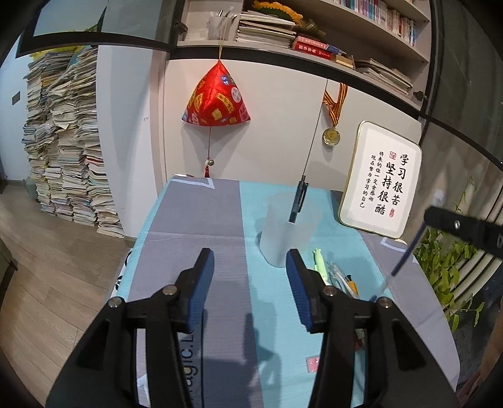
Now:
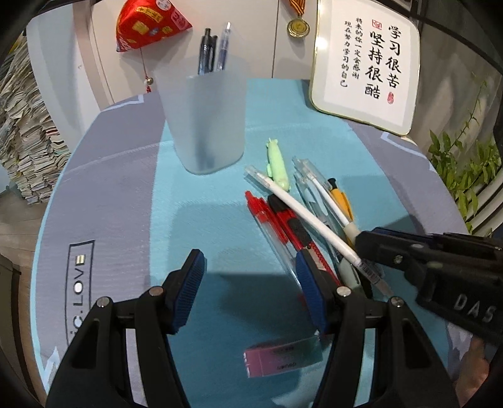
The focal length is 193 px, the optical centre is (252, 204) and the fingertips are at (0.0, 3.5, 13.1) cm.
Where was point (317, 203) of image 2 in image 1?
[342, 289]
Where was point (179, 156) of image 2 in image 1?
[262, 252]
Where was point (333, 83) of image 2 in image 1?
[355, 205]
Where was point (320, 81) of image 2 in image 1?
[347, 203]
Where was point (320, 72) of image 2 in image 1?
[349, 196]
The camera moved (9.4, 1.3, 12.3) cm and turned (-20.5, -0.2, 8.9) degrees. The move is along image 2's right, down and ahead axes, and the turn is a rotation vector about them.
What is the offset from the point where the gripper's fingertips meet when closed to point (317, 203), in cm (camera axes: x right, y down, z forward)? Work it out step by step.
In image 1: (342, 289)
Lens distortion: too large to triangulate
Estimated depth ≈ 15.3 cm
Right of the camera ≈ 5.4 cm
Down from the camera ≈ -0.1 cm
From the fingertips = (right, down, depth) - fingertips = (5.4, -0.1, 15.3) - (0.0, 3.5, 13.1) = (5.4, -3.6, 2.2) cm
Between the fingers? no
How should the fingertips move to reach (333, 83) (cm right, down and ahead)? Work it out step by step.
In image 1: (355, 205)
Lens distortion: too large to triangulate
Estimated depth ≈ 22.2 cm
Right of the camera ≈ 11.7 cm
Down from the camera ≈ -17.7 cm
From the fingertips = (right, down, depth) - fingertips = (11.7, -17.7, 22.2) - (0.0, 3.5, 13.1) = (11.7, -21.2, 9.1) cm
Between the fingers? no
